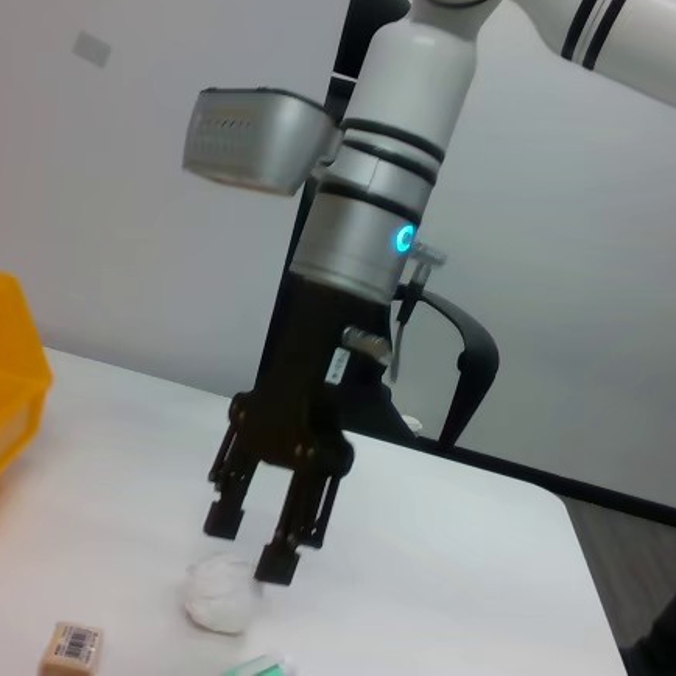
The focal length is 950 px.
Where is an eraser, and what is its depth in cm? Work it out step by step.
Pixel: (72, 653)
Edges: (47, 649), (100, 649)
Size in the image = 100 - 47 = 53 px
Real size ≈ 2.3 cm
Depth = focal length · real size / size in the image = 950 · 2.3 / 53 = 41.2 cm
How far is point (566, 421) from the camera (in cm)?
254.9
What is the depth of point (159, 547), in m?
0.550
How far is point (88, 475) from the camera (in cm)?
61.7
